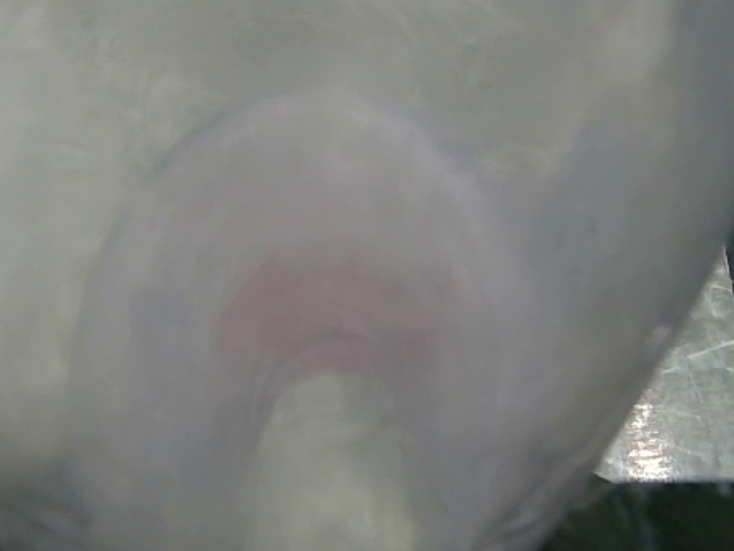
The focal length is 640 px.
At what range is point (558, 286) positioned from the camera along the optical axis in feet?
0.73

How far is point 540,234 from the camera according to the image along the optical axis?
0.750ft

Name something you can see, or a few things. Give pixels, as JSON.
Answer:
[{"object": "clear bottle", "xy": [334, 298]}]

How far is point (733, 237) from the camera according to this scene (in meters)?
0.23

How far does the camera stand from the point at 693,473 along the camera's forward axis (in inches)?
8.64

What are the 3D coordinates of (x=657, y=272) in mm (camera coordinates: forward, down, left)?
(227, -1, -103)

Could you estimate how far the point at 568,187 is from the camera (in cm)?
23.1

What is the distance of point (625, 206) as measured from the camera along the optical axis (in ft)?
0.75

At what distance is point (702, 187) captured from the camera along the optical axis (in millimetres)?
232

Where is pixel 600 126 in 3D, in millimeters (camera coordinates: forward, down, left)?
(234, -54, -85)

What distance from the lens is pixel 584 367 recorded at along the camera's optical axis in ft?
0.73
